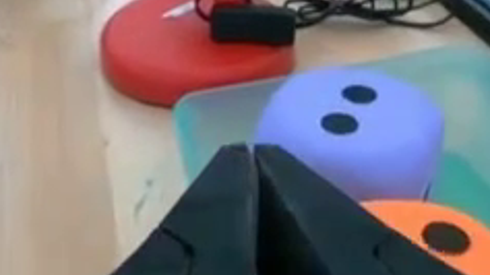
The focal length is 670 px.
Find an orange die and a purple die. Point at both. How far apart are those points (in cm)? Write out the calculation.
Orange die: pixel (439, 228), depth: about 24.2 cm
Purple die: pixel (352, 118), depth: about 30.0 cm
Difference across the image: about 3.9 cm
Depth difference = 30.0 - 24.2 = 5.8 cm
Distance = sqrt(difference across the image^2 + depth difference^2) = sqrt(3.9^2 + 5.8^2) = 7.0 cm
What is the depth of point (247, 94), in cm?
35.9
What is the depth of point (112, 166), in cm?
40.9
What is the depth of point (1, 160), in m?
0.418
